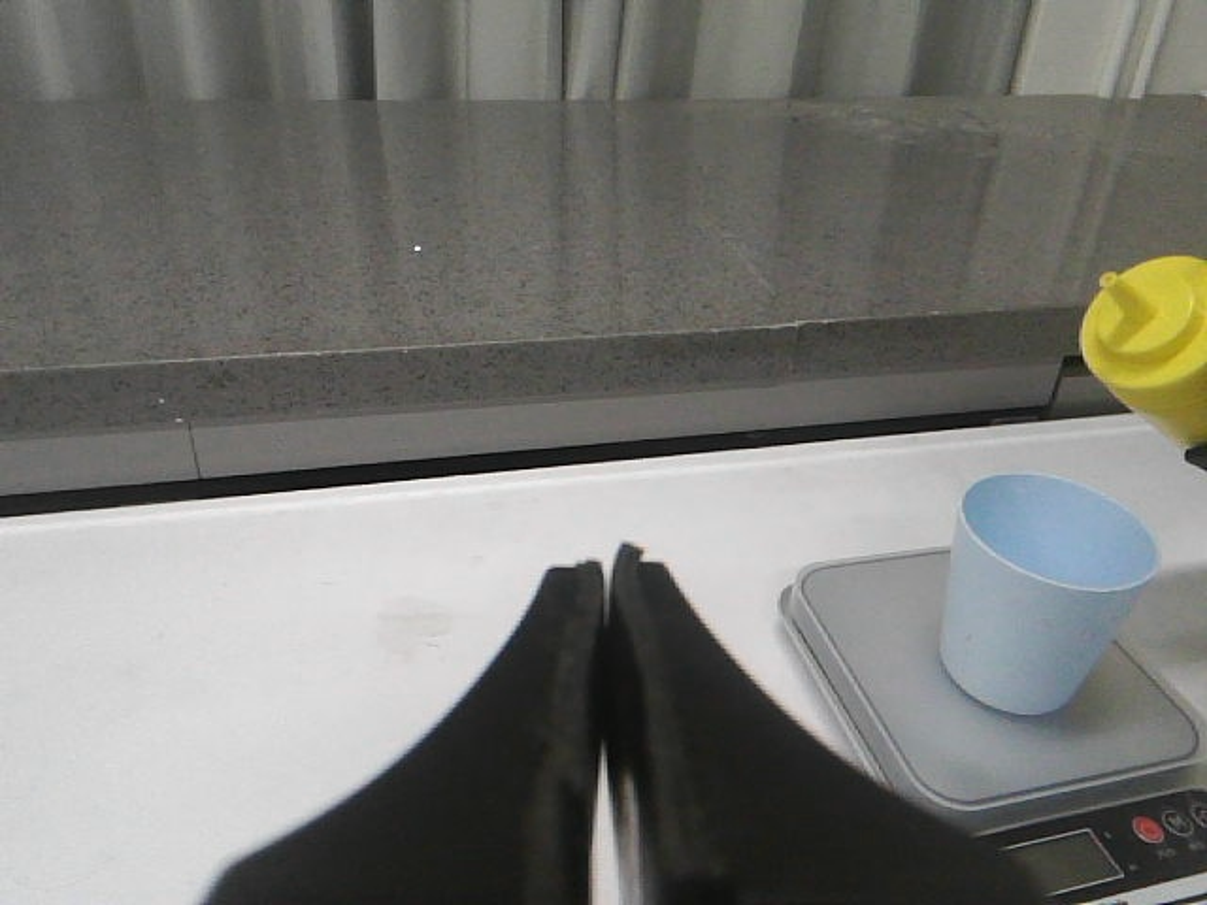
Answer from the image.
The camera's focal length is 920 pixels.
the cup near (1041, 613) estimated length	0.101 metres
